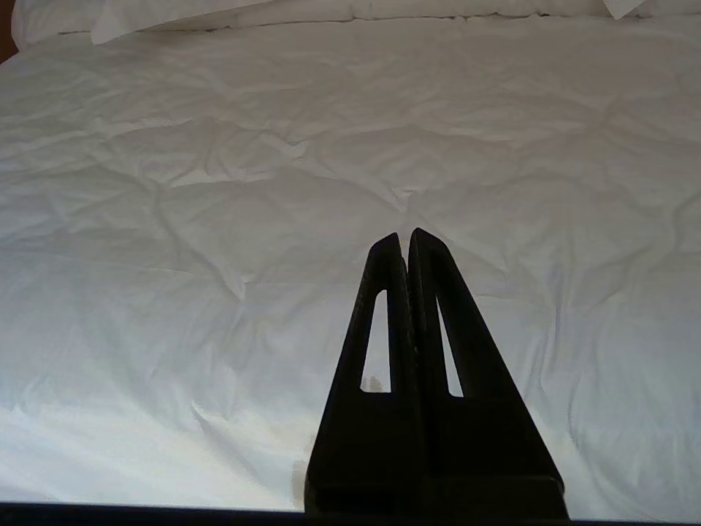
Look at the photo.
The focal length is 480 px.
* **depth to the duvet at (188, 219) (mm):** 551
* **proximity winner the surface at (543, 374) vs the surface at (139, 36):** surface at (543, 374)
* **camera depth of the surface at (521, 239) (mm):** 501
* **real distance the surface at (78, 82) to the duvet at (188, 219) (mm):** 498
* **distance camera to the surface at (78, 82) (mm):** 852
